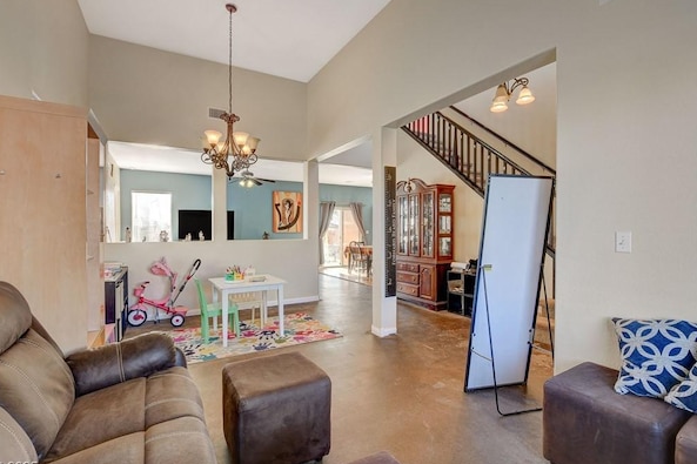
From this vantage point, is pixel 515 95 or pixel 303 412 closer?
pixel 303 412

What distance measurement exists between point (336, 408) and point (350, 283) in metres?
5.60

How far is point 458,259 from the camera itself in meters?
5.83

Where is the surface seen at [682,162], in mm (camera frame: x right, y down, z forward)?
(1764, -366, 1779)

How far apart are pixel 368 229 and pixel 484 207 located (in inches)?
375

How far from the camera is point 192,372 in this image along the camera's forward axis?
10.3 feet

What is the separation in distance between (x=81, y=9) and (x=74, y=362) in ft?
14.5

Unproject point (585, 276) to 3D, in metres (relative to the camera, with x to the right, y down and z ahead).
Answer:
(1.53, 0.29, 2.17)

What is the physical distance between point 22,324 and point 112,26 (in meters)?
4.54

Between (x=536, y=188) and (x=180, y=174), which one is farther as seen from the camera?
(x=180, y=174)

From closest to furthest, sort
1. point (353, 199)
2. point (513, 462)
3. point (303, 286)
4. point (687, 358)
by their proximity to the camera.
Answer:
point (687, 358) → point (513, 462) → point (303, 286) → point (353, 199)

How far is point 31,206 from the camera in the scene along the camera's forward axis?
6.22 feet

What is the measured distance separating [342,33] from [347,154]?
8.45 feet

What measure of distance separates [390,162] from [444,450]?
121 inches

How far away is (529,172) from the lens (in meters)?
5.52

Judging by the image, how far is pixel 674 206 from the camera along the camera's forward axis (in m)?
1.81

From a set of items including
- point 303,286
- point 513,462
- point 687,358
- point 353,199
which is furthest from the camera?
point 353,199

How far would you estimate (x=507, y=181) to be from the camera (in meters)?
2.57

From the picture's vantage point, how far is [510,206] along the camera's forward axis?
260cm

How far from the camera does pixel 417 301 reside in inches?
227

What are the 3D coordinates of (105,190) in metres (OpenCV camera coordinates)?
(-2.51, -0.42, 3.47)

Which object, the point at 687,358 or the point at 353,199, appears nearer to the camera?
the point at 687,358

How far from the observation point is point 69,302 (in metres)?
2.00
